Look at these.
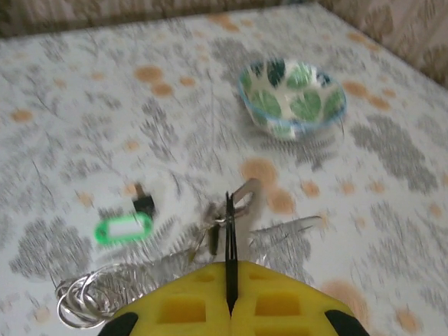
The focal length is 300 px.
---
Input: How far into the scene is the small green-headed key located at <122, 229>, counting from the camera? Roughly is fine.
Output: Approximately 26 centimeters.
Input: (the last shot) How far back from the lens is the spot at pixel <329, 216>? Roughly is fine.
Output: Approximately 30 centimeters.
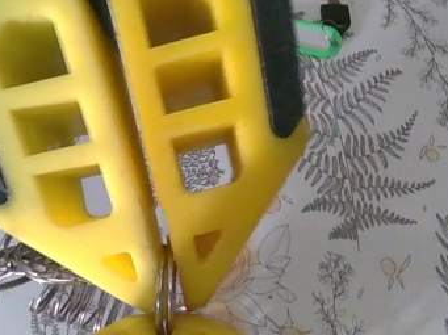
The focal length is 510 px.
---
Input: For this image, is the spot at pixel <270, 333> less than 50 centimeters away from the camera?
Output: Yes.
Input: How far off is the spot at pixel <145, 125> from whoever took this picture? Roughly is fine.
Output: Approximately 8 centimeters.
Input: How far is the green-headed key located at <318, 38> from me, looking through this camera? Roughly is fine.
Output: Approximately 32 centimeters.
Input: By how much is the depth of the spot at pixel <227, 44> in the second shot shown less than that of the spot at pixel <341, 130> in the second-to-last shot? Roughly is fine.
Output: 31 centimeters.
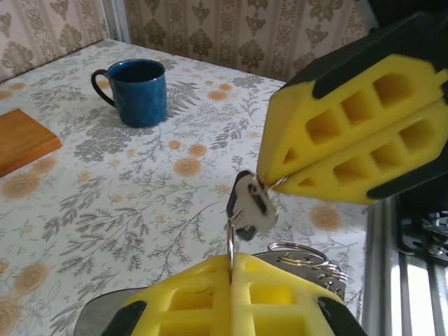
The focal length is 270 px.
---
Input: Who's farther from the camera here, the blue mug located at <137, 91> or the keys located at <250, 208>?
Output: The blue mug.
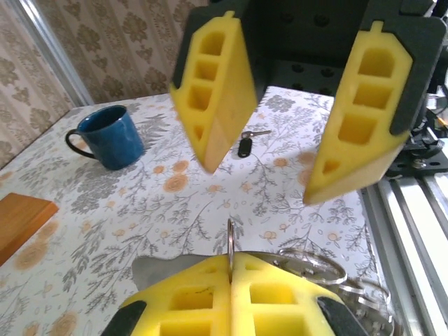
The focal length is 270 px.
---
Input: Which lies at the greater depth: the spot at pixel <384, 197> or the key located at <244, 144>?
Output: The key located at <244, 144>.
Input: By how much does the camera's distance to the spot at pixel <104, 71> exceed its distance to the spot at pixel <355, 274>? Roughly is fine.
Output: Approximately 51 centimeters.
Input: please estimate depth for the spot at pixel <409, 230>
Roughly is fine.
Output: Approximately 28 centimeters.
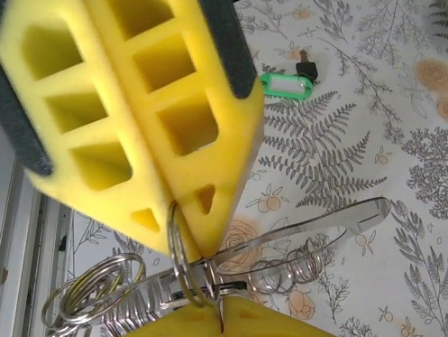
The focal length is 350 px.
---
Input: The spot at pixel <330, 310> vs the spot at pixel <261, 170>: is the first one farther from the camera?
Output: No.
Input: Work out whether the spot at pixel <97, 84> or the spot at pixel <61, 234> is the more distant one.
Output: The spot at pixel <61, 234>.
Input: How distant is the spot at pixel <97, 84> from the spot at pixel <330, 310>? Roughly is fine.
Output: Approximately 21 centimeters.
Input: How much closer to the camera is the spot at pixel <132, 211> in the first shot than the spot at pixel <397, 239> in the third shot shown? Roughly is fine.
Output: 6 centimeters.
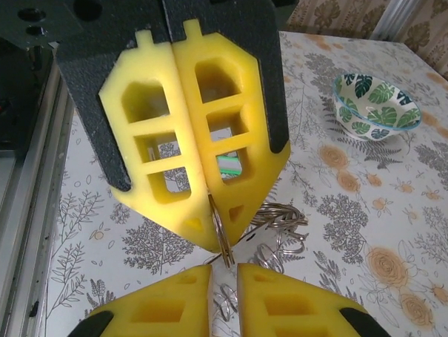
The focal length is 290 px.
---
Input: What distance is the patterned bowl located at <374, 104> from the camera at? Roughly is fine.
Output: Approximately 44 centimeters.
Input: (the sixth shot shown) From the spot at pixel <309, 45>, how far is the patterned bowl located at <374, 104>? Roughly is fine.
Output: Approximately 23 centimeters.
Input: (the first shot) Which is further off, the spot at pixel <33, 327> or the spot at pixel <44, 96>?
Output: The spot at pixel <44, 96>.
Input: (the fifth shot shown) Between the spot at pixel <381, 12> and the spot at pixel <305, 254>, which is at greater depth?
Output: The spot at pixel <381, 12>.
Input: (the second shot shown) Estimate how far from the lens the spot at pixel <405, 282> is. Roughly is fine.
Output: Approximately 28 centimeters.
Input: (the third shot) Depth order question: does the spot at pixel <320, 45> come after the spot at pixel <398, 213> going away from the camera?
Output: Yes.
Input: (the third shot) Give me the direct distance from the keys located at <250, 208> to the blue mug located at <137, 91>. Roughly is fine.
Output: Approximately 35 centimeters.
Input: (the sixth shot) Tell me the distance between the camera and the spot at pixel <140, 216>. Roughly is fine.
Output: Approximately 27 centimeters.
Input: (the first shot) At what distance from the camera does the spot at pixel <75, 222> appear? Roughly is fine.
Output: Approximately 26 centimeters.
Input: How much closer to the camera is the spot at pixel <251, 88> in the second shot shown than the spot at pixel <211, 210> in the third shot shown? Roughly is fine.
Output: 27 centimeters.
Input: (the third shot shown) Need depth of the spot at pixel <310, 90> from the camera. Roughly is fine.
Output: Approximately 9 centimeters.
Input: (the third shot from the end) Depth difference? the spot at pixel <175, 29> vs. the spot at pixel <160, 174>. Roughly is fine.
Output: Approximately 21 centimeters.
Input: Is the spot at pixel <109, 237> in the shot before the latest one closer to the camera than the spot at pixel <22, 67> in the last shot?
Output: Yes.
